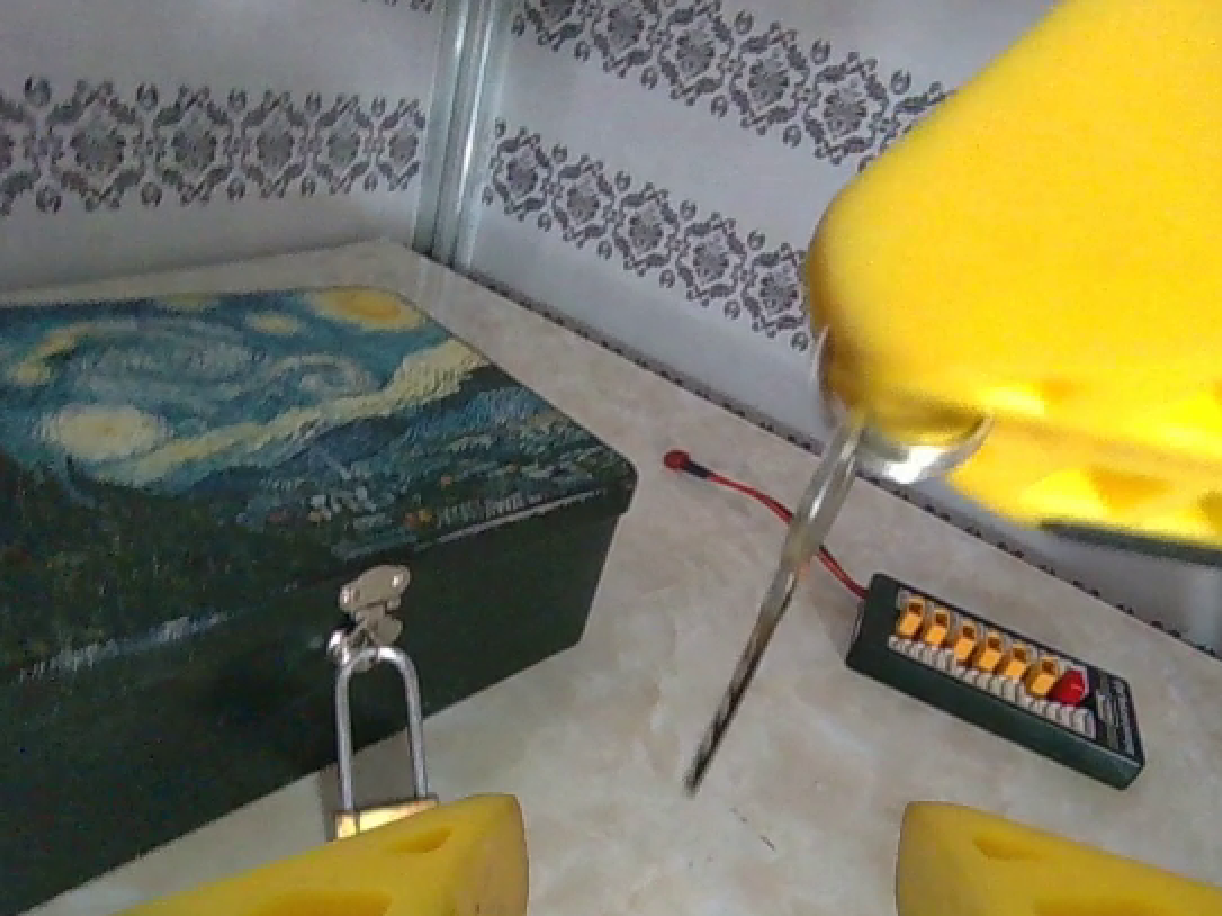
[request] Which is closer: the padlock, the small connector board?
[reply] The padlock
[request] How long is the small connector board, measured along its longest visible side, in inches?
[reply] 5.6 in
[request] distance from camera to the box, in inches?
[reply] 10.6 in
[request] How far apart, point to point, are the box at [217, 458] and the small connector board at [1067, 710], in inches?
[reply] 14.7 in
